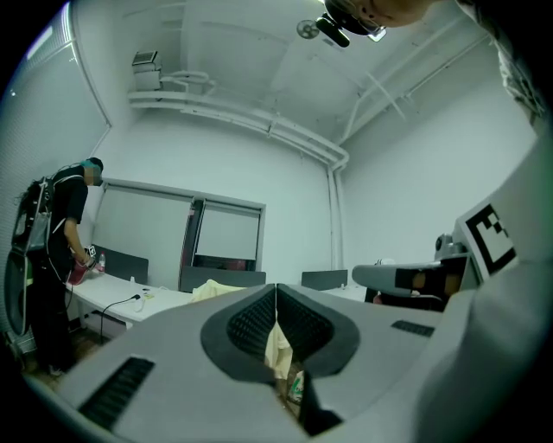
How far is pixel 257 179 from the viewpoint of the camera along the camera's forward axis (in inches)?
61.64

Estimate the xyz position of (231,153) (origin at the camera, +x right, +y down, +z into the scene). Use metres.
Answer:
(-0.568, -0.849, 1.512)

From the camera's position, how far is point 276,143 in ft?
6.104

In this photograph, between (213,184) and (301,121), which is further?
(301,121)

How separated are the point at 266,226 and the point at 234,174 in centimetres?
72.4

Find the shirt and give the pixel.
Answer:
(278, 347)

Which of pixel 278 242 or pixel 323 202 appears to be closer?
pixel 278 242

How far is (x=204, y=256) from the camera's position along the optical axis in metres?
1.356

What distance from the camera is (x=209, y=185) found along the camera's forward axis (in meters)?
1.318

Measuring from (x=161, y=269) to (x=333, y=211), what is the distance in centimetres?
234.4

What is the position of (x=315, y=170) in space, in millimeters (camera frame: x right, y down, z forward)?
(662, -816, 2035)

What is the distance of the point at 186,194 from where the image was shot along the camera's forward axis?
4.226ft

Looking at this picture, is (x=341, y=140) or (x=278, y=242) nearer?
(x=278, y=242)

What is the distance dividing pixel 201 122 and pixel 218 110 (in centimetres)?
39.1

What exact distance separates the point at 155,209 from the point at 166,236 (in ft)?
1.106

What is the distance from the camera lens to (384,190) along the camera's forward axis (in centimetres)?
144.0

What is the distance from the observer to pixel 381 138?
151.4 centimetres

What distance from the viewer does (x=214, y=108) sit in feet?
4.189
